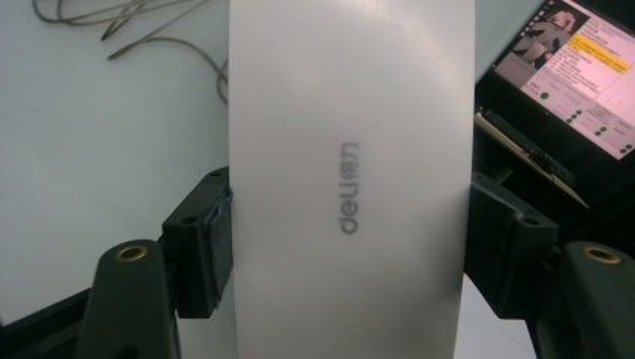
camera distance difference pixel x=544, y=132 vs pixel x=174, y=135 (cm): 124.0
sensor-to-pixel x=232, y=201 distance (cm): 8.6
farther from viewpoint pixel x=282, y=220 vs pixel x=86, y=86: pixel x=86, y=86
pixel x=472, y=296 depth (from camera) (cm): 35.5
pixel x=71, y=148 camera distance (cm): 12.6
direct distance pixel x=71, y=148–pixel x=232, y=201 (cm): 8.6
